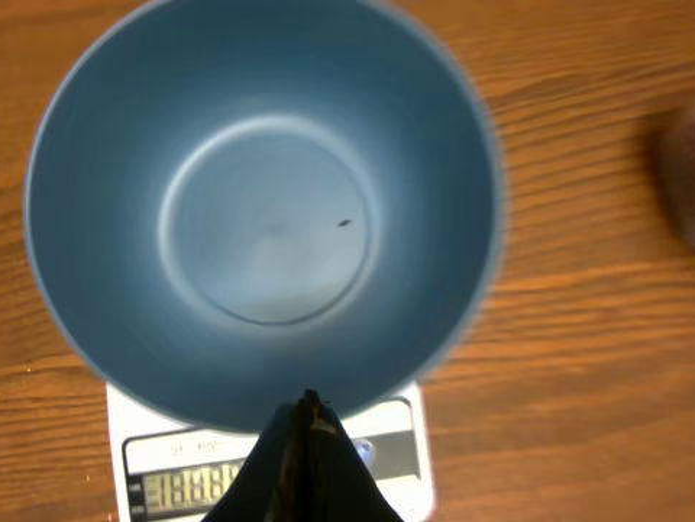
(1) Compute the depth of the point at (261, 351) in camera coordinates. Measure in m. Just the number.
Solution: 0.217
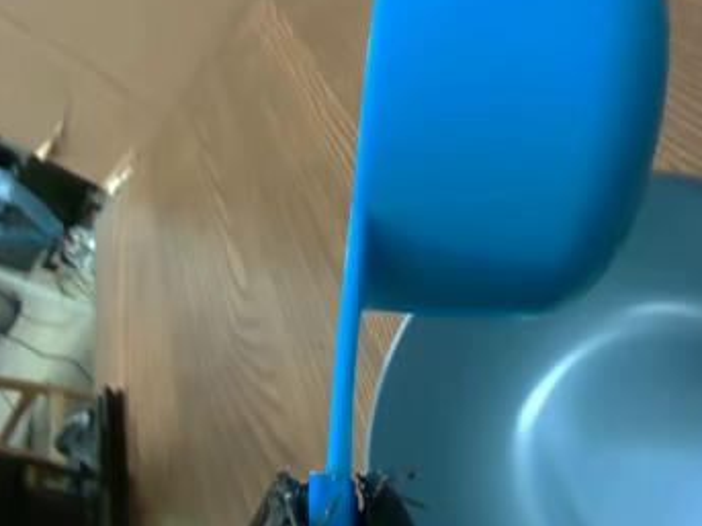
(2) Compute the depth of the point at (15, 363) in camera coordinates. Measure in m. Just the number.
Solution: 3.624
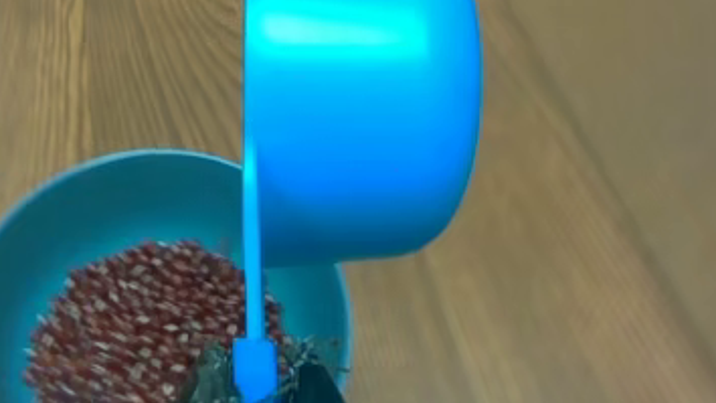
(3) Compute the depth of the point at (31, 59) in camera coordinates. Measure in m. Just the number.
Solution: 0.455
